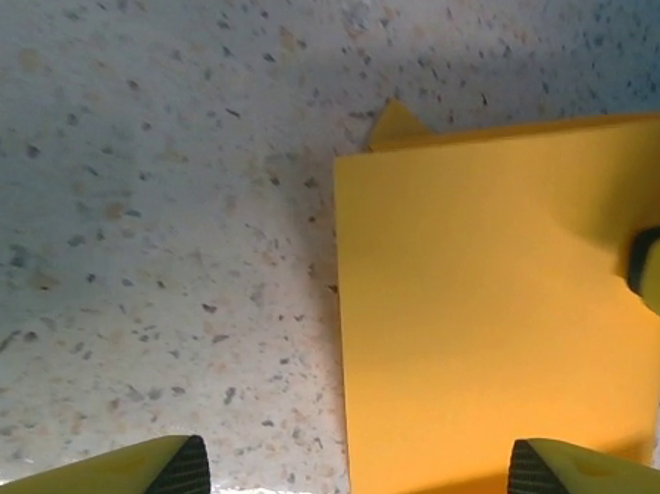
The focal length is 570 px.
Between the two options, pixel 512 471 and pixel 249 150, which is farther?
pixel 249 150

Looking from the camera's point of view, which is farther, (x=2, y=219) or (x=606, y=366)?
(x=606, y=366)

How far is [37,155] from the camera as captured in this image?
0.372 ft

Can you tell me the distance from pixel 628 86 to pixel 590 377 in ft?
0.308

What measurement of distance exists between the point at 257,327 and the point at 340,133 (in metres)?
0.051

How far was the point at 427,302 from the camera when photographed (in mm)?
134

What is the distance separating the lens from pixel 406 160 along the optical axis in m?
0.119

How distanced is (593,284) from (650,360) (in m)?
0.035

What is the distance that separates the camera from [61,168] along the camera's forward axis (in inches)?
4.54

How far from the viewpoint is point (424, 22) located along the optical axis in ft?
0.476

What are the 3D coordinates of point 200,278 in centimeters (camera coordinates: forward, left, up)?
(13.0, 2.9, -0.7)

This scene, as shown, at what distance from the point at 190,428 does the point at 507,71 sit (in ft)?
0.410

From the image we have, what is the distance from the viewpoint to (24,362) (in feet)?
0.383

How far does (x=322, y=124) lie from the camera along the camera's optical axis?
0.450ft

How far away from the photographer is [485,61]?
0.155 metres

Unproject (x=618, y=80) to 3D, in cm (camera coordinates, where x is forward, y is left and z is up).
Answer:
(17.7, -9.1, 5.3)

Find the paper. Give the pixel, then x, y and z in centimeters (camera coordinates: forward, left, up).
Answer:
(497, 316), at (13.9, -4.1, -1.7)

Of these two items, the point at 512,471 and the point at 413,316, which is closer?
the point at 512,471
